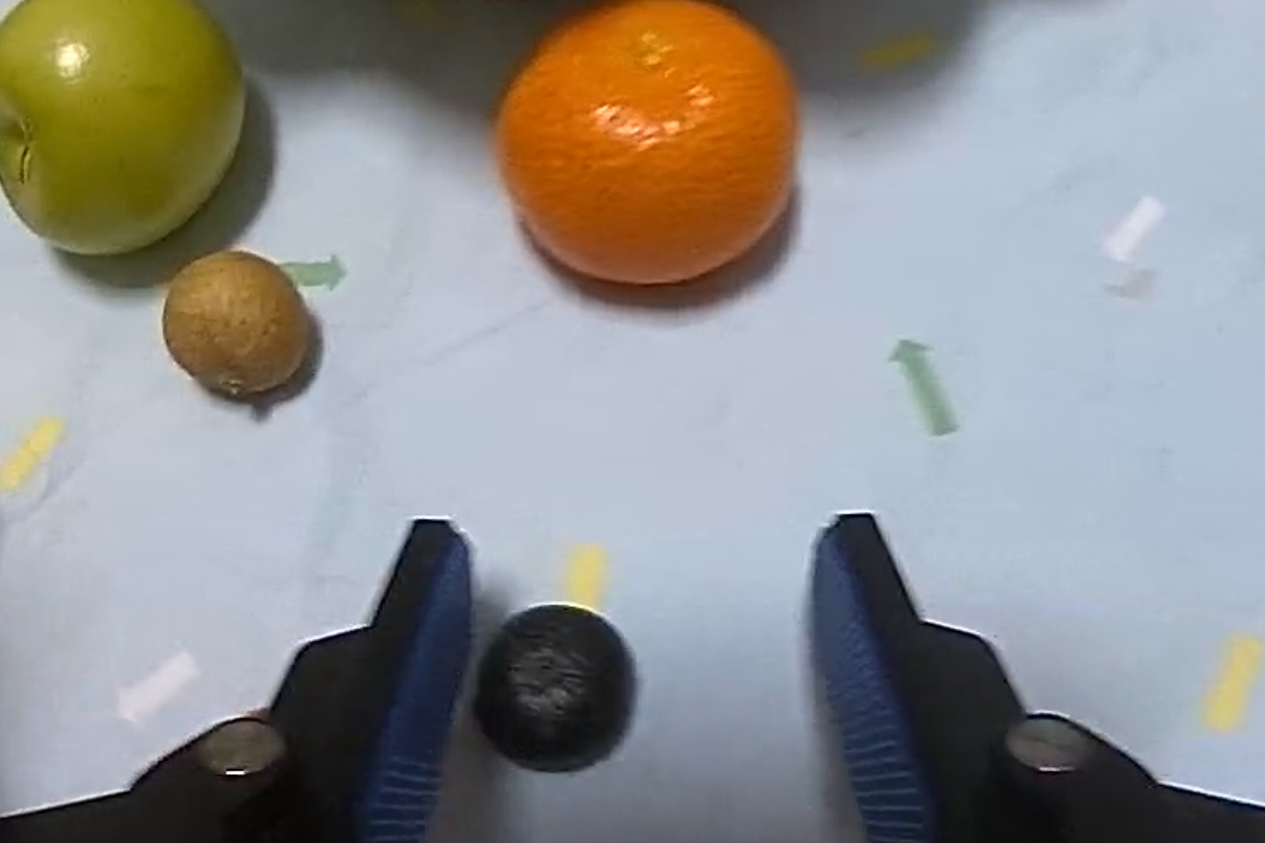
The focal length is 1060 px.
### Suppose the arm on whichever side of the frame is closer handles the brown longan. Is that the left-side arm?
yes

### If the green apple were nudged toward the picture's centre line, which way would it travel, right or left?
right

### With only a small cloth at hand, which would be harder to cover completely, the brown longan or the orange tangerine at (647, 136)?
the orange tangerine

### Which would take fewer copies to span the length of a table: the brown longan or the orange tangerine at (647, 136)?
the orange tangerine

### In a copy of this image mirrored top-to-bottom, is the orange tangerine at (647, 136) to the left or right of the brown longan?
right

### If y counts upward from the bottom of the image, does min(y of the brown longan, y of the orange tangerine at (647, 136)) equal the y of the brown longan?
yes

